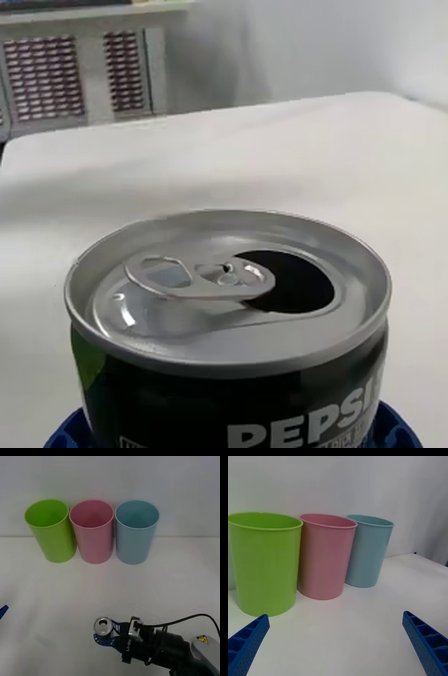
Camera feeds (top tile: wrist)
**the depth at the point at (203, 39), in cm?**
about 202.6 centimetres

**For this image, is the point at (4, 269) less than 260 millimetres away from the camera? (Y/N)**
N

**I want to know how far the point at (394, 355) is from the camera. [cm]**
about 31.2 centimetres

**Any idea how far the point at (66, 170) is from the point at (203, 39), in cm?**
about 153.5 centimetres

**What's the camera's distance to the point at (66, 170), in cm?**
about 62.7 centimetres

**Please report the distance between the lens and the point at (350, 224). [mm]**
about 467 millimetres

